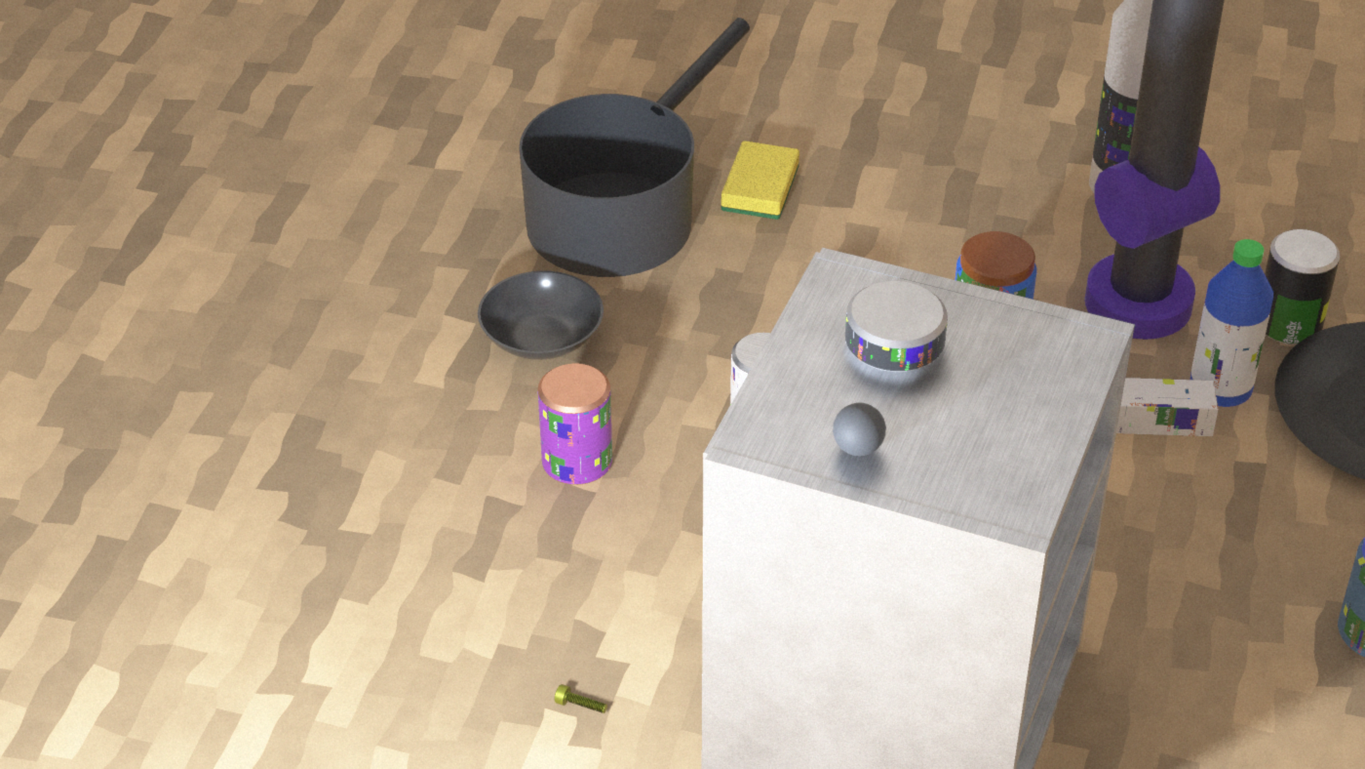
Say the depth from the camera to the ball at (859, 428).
Around 1.89 m.
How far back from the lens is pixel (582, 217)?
Around 2.66 m.
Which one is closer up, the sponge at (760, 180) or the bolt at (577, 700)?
The bolt.
